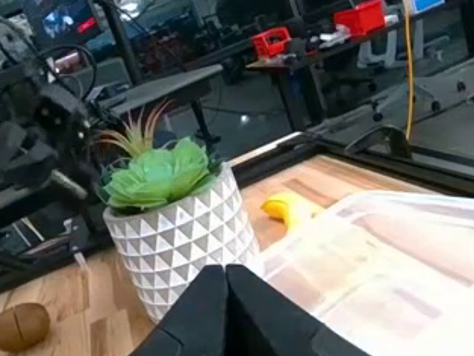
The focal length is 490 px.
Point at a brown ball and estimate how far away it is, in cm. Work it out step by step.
Position in the image: (18, 326)
Edge pixels: (10, 307), (29, 345)
Size in the image = sqrt((29 - 10)^2 + (345 - 307)^2) = 42 px
Actual size: about 4.7 cm
Distance = focal length * actual size / size in the image = 490 * 4.7 / 42 = 54.8 cm
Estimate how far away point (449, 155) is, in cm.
272.7
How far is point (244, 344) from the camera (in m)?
0.08
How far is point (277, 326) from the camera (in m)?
0.07
